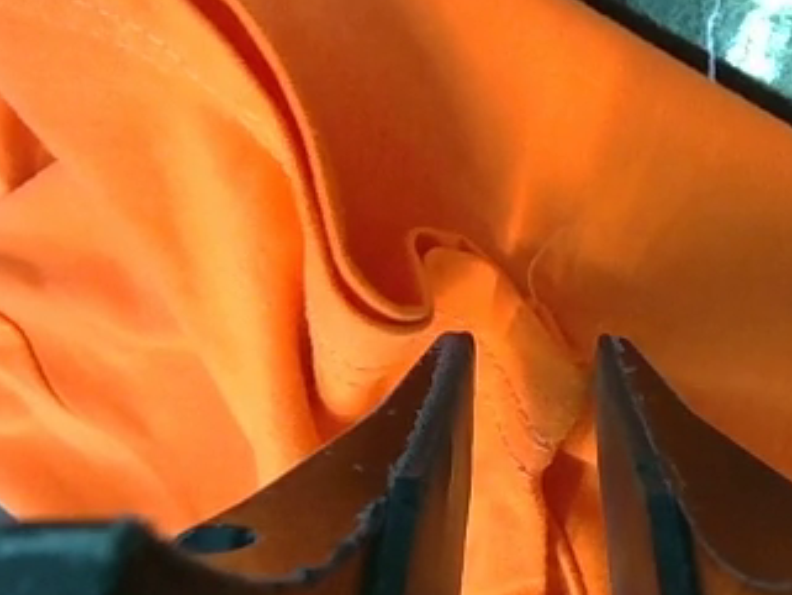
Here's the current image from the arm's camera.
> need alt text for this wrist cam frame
Two gripper fingers hover over crumpled orange fabric with a stitched hem.
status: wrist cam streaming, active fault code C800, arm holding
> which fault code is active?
The active fault code is C800.
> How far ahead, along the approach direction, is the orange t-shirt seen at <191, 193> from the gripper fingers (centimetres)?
Approximately 3.1 centimeters
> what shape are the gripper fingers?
They taper to narrow, blunt tips.
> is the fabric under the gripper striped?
No, it's plain.
